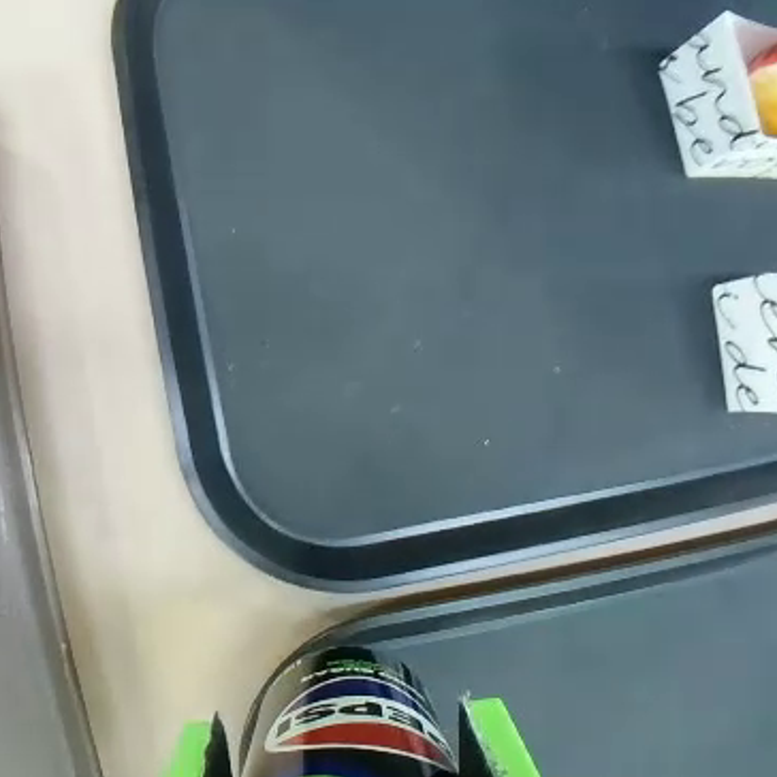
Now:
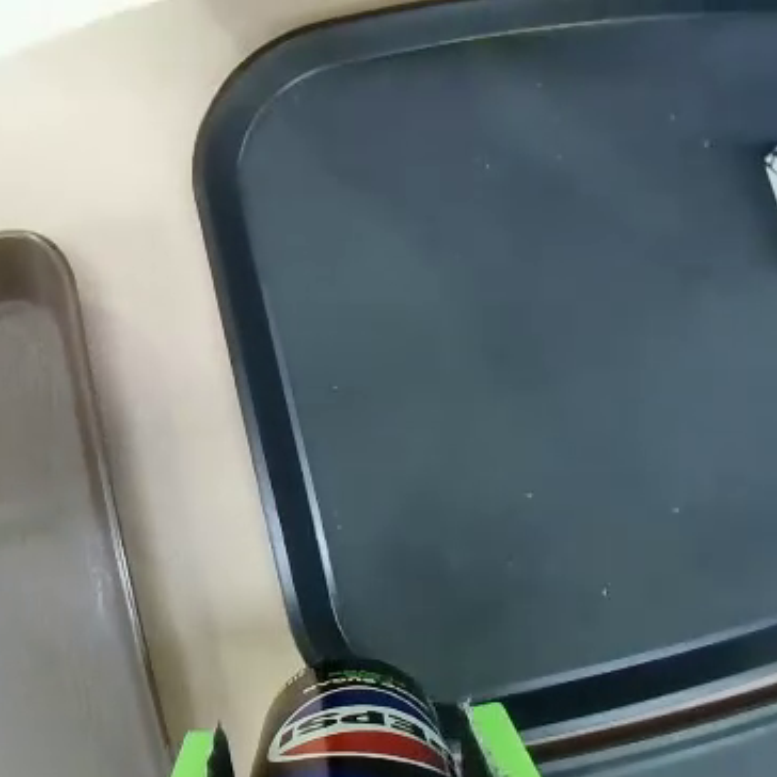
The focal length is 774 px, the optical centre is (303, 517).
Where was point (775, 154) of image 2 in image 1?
[670, 59]
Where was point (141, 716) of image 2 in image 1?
[26, 560]
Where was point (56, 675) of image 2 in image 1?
out of view
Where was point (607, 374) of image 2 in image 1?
[498, 238]
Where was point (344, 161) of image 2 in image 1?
[260, 26]
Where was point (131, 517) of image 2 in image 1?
[24, 355]
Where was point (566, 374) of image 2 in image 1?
[459, 235]
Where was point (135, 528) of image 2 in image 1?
[28, 366]
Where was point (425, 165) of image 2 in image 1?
[338, 36]
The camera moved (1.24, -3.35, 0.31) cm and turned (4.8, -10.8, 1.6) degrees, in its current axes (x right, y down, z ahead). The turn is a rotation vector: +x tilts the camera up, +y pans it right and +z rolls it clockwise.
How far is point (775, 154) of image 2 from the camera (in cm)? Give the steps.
Same point in image 1: (670, 59)
Lens distortion: too large to triangulate
Estimated depth ≈ 22.9 cm
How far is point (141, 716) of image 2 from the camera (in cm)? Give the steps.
Same point in image 1: (26, 560)
Lens distortion: too large to triangulate
Estimated depth ≈ 27.9 cm
